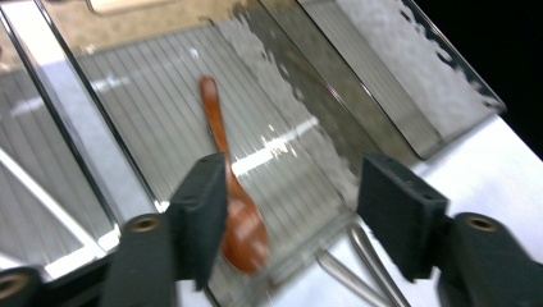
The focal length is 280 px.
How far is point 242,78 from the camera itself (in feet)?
0.963

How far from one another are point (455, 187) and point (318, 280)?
0.679 ft

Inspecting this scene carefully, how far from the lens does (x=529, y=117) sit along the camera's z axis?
1.414ft

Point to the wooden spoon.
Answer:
[232,192]

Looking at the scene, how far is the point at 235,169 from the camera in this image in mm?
250

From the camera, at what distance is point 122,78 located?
254 millimetres

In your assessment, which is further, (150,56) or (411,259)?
(150,56)

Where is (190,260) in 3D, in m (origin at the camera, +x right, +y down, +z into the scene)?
(-0.021, 0.027, 0.070)

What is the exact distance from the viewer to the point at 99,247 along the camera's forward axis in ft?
0.631

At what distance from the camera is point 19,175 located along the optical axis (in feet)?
0.643

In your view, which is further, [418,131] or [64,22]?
[418,131]

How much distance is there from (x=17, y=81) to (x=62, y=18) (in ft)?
0.208

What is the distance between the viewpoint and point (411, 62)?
34.1cm

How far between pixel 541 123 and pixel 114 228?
1.912 ft

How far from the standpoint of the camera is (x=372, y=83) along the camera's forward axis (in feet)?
1.148

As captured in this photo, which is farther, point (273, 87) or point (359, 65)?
point (359, 65)

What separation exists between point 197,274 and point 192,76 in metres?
0.240

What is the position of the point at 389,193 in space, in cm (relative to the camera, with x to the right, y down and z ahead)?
(3.5, 1.2, 8.3)
